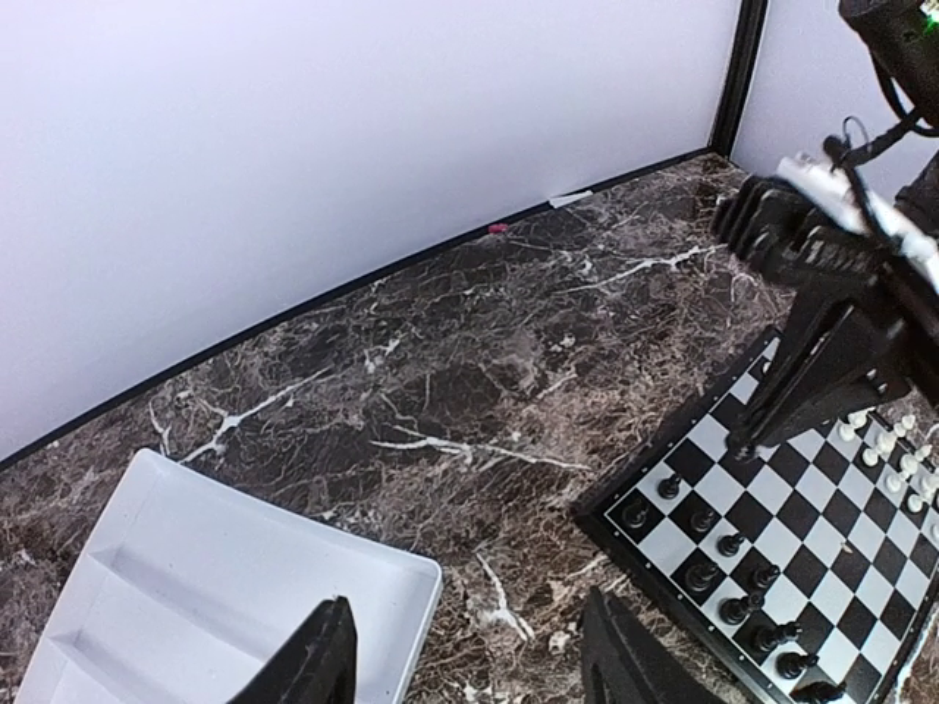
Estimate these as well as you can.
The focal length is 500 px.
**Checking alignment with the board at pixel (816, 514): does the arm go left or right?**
Right.

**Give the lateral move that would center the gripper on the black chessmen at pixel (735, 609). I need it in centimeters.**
Right by 17.9 cm.

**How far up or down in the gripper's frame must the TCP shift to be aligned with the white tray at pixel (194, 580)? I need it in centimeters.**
Down by 19.7 cm.

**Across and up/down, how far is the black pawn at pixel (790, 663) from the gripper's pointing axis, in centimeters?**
Right by 21.5 cm, then down by 19.4 cm.

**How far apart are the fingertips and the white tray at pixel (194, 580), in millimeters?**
322 mm.

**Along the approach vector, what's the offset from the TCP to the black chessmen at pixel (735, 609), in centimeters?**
11.4 cm.

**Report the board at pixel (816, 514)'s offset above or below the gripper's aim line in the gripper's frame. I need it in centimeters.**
Down by 14.9 cm.

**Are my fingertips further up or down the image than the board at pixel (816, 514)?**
Down.

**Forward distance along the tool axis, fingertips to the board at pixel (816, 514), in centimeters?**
16.8 cm.

